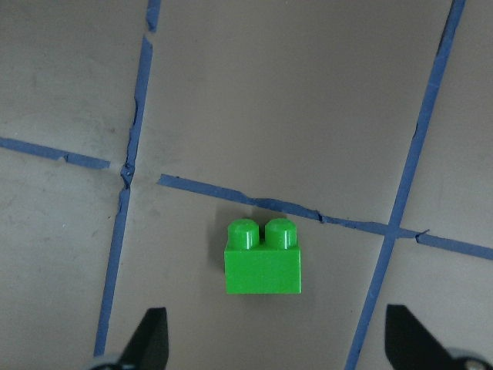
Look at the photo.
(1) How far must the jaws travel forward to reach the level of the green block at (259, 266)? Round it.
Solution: Around 13 cm to go.
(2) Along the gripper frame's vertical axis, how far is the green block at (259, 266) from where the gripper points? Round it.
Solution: Go 2 cm down.
